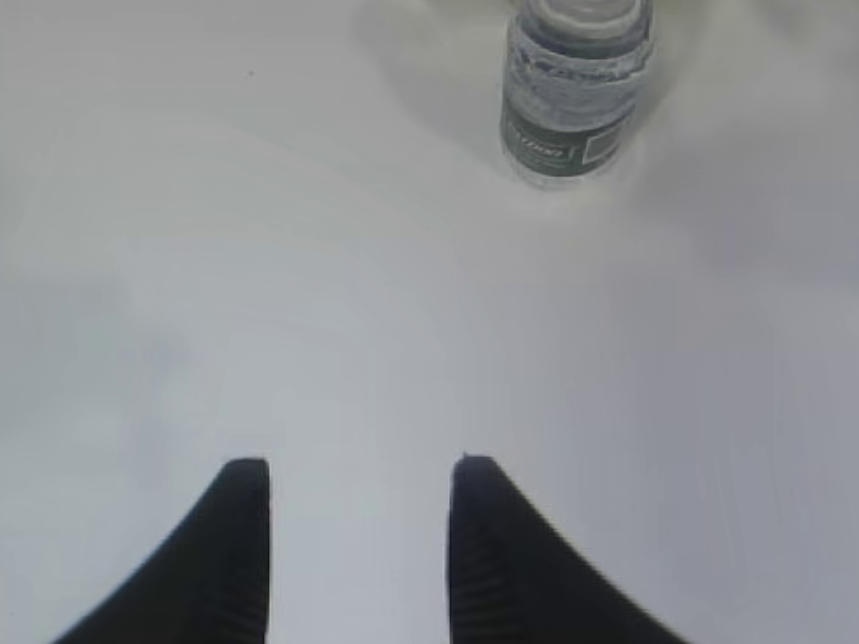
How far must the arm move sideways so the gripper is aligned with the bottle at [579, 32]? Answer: right: 3.3 in
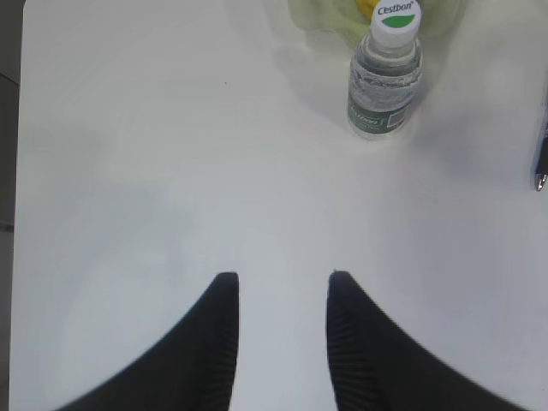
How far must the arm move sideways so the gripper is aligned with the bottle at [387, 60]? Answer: right: 3.1 in
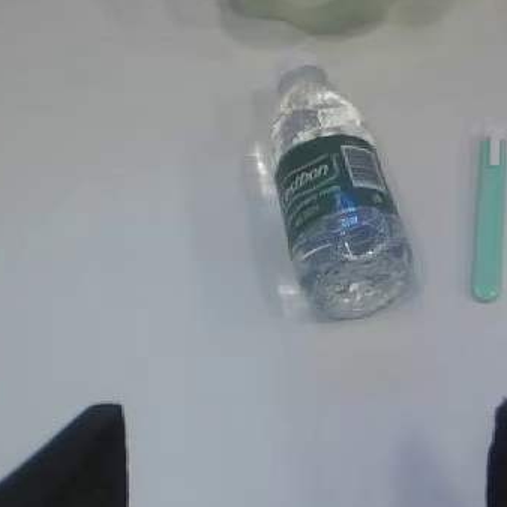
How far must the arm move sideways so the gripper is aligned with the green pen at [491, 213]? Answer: right: 4.4 in
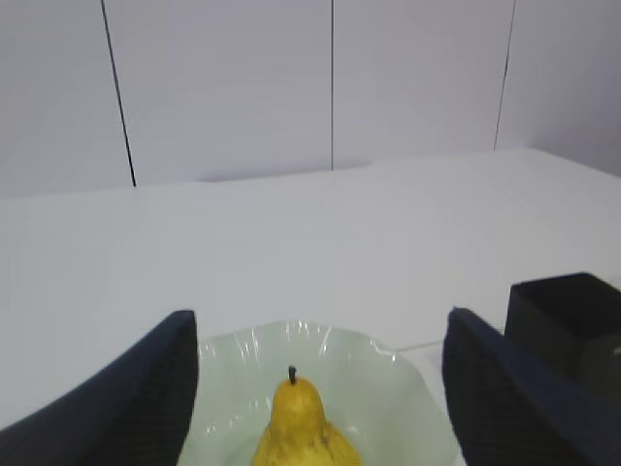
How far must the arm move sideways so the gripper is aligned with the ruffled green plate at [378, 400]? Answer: right: 1.9 in
